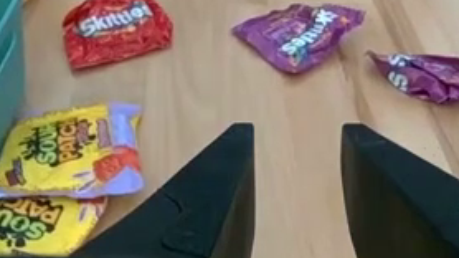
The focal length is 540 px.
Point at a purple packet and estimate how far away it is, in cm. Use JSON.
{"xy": [296, 33], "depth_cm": 40.7}
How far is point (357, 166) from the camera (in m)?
0.09
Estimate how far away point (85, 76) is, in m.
0.36
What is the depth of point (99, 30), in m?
0.39
